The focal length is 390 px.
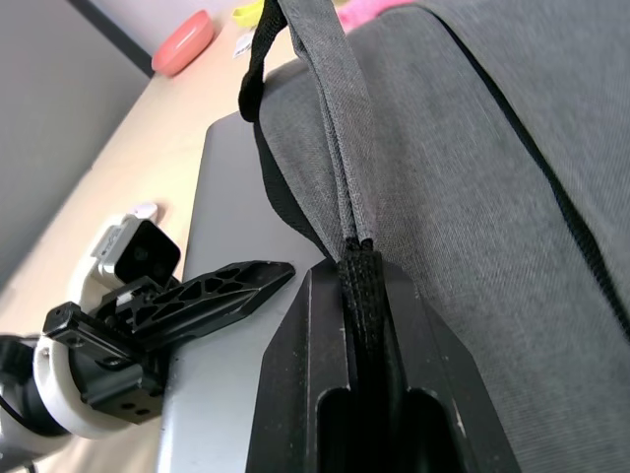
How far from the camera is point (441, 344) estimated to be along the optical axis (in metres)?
0.065

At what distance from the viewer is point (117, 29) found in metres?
0.875

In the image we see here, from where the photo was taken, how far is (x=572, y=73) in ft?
0.414

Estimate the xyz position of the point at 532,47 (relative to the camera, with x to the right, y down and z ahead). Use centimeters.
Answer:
(7.8, -6.7, 13.6)

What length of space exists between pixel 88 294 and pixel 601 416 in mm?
212

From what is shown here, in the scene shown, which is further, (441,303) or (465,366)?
(441,303)

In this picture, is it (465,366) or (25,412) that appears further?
(25,412)

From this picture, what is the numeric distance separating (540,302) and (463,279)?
0.061 feet

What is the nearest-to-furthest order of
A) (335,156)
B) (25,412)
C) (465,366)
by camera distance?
(465,366) < (335,156) < (25,412)

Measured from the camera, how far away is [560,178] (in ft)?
0.353

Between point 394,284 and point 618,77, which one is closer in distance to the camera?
point 394,284

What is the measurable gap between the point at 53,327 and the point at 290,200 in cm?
10.6

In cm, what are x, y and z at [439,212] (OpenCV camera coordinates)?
(3.6, -0.7, 11.2)

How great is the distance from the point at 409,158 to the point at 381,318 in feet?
0.228

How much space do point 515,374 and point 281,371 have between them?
5.9 cm

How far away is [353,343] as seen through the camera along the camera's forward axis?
0.070 metres

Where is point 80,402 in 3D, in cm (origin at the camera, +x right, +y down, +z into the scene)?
(-10.3, 7.3, 16.8)

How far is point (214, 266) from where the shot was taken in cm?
19.4

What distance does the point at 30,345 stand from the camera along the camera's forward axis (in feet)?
0.607

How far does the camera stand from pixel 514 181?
112 mm

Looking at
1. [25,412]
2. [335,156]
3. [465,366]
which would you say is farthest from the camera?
[25,412]

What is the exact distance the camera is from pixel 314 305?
7.2cm
